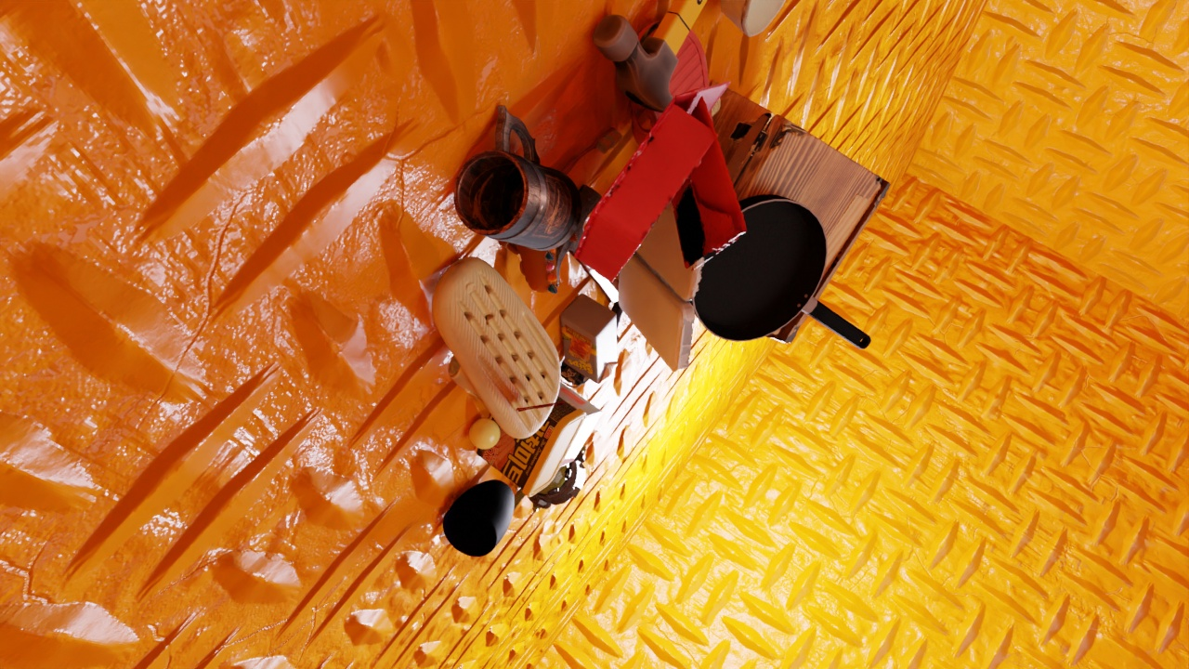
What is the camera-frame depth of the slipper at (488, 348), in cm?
91.5
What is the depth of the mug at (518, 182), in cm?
77.8
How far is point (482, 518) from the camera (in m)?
1.188
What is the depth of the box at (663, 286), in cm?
106.2
